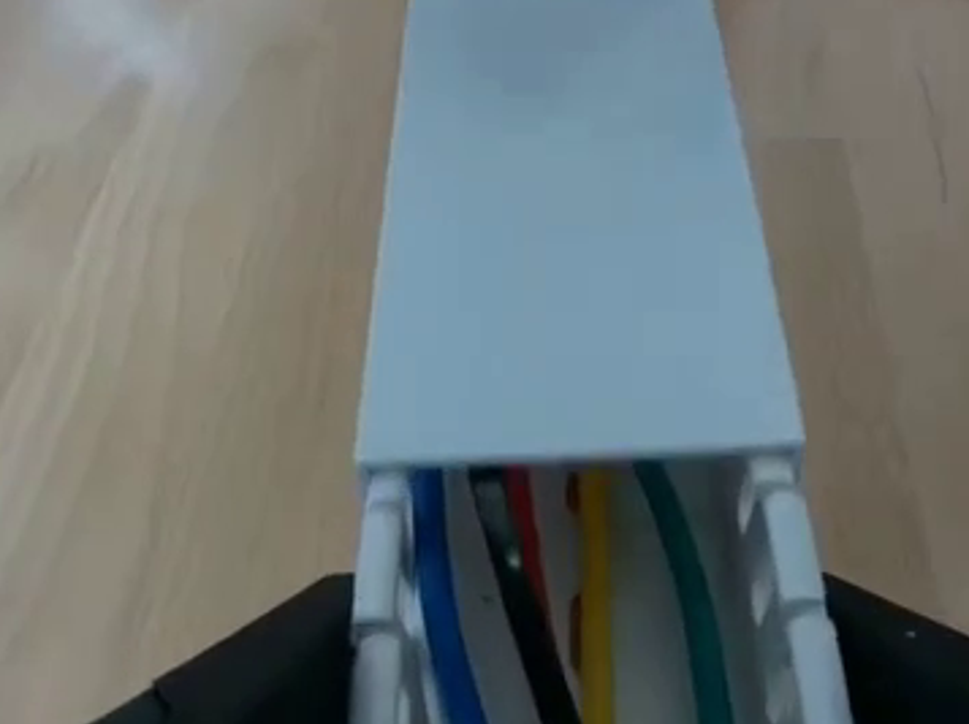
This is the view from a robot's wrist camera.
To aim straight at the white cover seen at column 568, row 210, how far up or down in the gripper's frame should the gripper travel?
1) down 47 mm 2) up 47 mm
2) up 47 mm
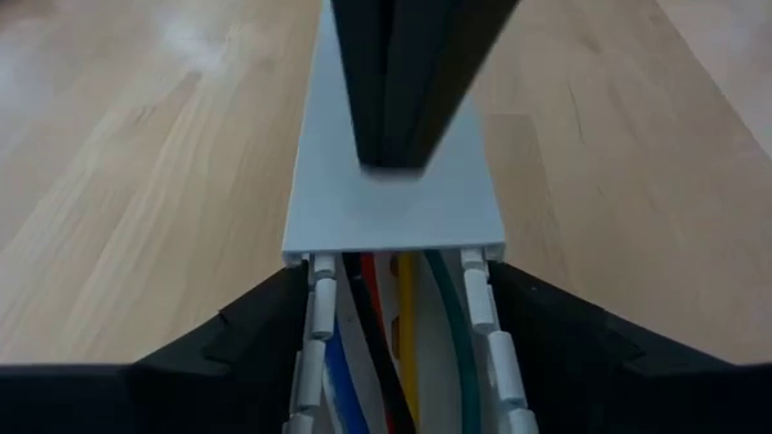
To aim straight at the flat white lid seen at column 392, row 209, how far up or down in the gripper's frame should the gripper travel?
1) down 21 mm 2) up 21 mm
2) up 21 mm
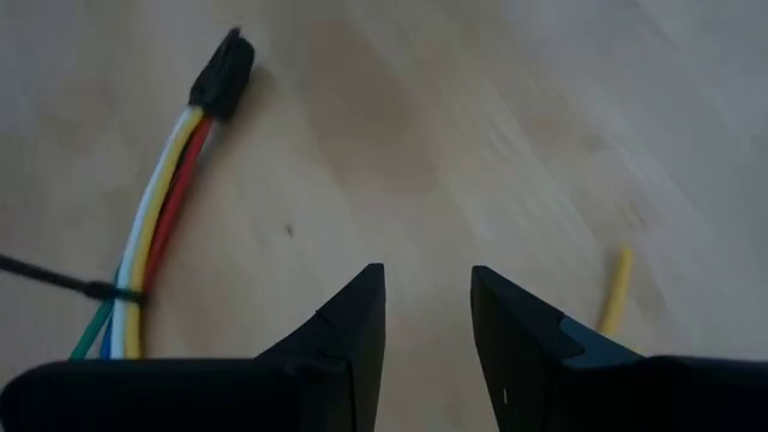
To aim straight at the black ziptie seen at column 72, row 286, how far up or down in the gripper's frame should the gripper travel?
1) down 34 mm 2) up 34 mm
1) down 34 mm
